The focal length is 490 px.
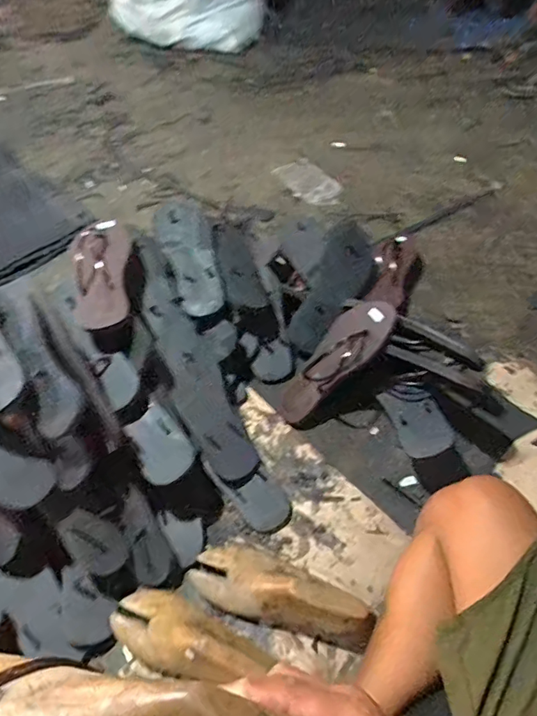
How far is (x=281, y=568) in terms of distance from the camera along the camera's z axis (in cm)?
65.3

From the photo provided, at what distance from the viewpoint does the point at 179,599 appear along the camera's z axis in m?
0.635

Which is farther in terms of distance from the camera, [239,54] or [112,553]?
[239,54]

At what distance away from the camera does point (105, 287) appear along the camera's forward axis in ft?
2.336

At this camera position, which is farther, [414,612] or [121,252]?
[121,252]

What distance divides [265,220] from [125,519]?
75.5 centimetres

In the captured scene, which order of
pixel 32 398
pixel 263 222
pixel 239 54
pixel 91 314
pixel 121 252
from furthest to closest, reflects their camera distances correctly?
pixel 239 54 → pixel 263 222 → pixel 121 252 → pixel 91 314 → pixel 32 398

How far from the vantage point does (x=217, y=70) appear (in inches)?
72.99

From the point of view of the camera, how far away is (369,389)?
0.752 m

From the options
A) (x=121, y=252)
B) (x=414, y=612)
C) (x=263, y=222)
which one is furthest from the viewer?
(x=263, y=222)

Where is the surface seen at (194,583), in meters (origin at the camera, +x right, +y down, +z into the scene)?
(-0.099, 0.300, 0.653)

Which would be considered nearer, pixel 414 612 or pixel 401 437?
pixel 414 612

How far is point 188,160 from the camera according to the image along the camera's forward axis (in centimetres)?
137.0

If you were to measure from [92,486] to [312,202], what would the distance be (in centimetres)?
81.4

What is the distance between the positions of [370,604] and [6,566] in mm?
465

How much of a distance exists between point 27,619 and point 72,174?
1.153 m

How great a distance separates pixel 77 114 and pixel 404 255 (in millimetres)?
1399

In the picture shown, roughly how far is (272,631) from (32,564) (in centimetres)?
31.8

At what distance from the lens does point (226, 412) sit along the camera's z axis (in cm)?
76.2

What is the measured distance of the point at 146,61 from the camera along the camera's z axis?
1.903m

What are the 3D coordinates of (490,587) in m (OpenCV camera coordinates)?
(0.216, 0.223, 0.478)

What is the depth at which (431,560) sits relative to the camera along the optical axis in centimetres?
52.5

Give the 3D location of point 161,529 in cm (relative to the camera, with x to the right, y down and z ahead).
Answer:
(-15.1, 24.2, 69.4)
